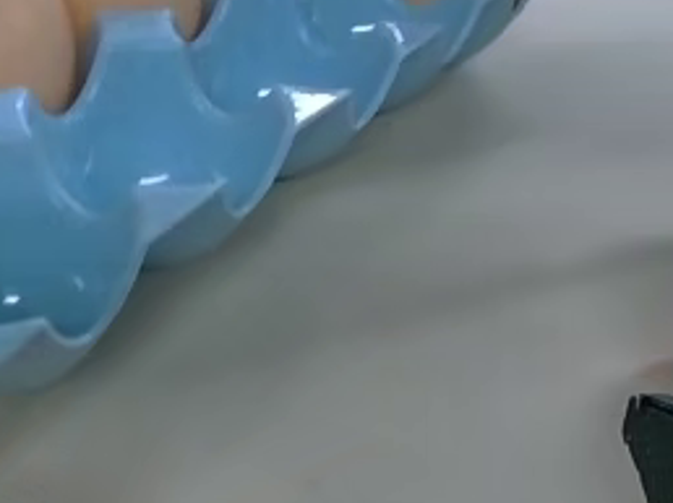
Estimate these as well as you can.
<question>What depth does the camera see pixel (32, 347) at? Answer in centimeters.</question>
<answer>15.5 centimeters</answer>
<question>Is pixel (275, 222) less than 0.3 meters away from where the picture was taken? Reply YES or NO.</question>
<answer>YES</answer>
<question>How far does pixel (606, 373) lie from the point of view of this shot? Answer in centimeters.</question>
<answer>20.4 centimeters</answer>
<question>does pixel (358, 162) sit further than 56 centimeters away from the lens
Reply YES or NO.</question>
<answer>NO</answer>
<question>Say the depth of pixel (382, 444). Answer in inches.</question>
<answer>7.1 inches</answer>
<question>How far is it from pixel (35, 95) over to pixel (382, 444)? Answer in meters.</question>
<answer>0.093 meters</answer>
